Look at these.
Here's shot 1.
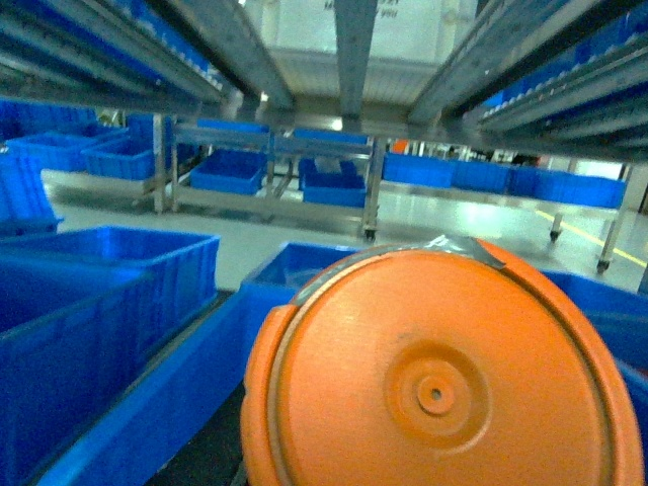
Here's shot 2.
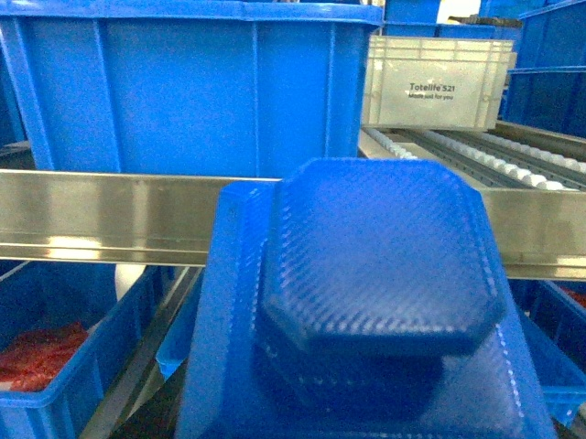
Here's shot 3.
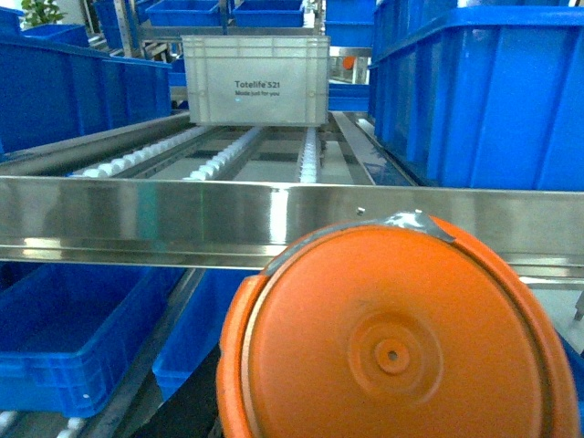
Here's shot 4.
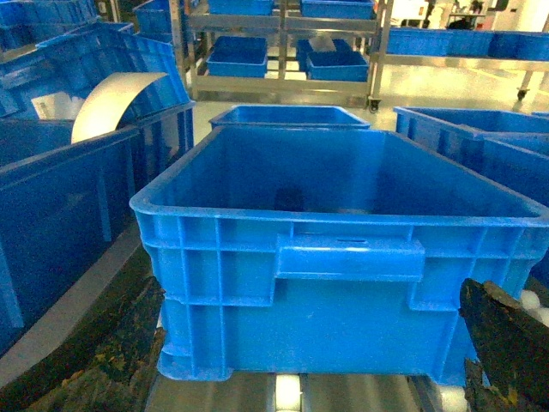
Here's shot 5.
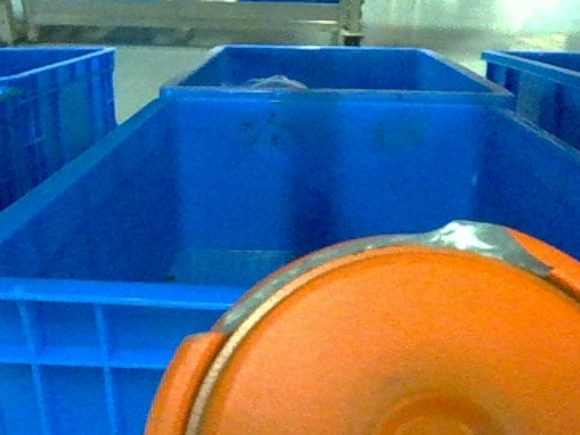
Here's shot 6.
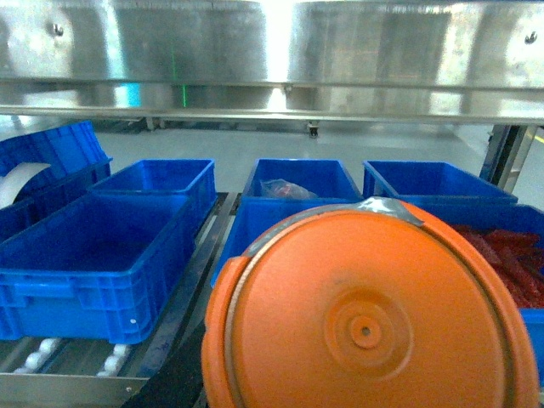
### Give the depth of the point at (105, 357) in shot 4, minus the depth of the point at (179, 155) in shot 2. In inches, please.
-11.2

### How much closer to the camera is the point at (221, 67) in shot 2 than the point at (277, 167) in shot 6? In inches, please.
41.9

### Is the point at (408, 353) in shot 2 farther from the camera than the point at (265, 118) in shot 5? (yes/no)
no

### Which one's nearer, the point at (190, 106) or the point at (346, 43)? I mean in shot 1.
point at (346, 43)

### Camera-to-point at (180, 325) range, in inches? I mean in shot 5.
8.6

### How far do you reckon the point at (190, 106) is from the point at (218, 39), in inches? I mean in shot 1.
18.6

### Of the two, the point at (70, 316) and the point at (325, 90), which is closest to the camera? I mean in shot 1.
point at (70, 316)

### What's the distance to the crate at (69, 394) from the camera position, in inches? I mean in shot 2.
25.6

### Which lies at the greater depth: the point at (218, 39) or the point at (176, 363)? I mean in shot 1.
point at (218, 39)

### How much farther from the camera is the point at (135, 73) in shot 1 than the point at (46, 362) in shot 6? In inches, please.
6.4

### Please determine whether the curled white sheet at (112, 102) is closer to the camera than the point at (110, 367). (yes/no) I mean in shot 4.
no

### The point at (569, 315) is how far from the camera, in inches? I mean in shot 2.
36.6

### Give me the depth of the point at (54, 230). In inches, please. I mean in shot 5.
12.5

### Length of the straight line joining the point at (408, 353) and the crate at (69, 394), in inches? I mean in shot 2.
30.7

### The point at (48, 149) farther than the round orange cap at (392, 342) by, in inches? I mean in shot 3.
18.3

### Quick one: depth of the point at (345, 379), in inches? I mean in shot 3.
2.9

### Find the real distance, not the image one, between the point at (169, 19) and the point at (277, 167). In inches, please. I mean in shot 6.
43.8

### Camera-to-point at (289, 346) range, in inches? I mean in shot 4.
11.6

